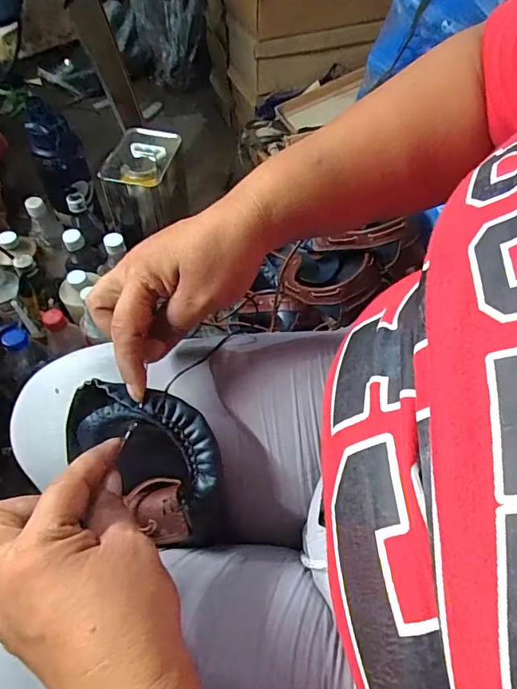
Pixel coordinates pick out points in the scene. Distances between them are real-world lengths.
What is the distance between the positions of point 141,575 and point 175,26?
1.462 metres

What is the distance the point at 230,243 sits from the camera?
0.875ft

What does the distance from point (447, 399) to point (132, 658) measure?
0.508 ft

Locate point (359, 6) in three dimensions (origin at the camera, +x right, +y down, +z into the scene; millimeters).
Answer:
(206, -686, 926)

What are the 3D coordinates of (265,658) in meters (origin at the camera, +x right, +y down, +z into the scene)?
(0.004, 0.164, 0.245)

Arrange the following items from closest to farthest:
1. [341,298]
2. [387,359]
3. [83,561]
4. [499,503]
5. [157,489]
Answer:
[499,503] < [83,561] < [387,359] < [157,489] < [341,298]

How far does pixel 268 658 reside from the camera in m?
0.245

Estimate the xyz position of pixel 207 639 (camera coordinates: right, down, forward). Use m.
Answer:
(-0.027, 0.156, 0.248)

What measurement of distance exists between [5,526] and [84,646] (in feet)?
0.235

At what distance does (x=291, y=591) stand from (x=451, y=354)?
19.4 centimetres

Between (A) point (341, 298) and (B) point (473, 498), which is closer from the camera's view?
(B) point (473, 498)

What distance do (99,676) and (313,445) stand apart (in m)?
0.182

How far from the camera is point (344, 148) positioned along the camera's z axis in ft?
0.916

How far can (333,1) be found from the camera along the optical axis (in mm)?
905

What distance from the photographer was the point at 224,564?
29.7 centimetres

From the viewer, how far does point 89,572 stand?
0.643 feet

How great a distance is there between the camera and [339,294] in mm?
631

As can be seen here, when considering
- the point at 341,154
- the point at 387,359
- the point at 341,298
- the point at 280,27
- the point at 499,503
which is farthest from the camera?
the point at 280,27

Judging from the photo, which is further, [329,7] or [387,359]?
[329,7]

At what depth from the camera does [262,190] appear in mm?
277

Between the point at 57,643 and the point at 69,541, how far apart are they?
37 mm

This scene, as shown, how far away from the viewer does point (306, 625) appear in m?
0.261

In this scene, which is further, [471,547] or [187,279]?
[187,279]
